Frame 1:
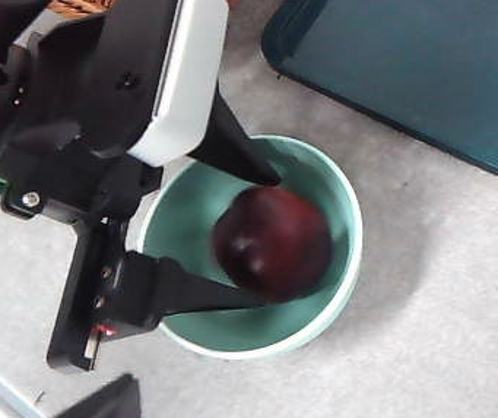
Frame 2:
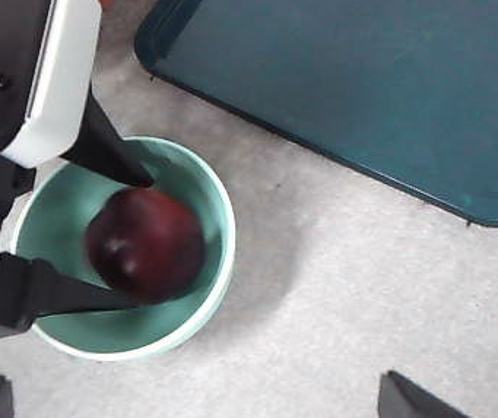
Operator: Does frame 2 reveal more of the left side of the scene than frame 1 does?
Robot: no
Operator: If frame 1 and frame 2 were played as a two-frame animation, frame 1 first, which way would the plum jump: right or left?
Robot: left
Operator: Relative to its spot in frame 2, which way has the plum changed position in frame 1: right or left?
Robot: right
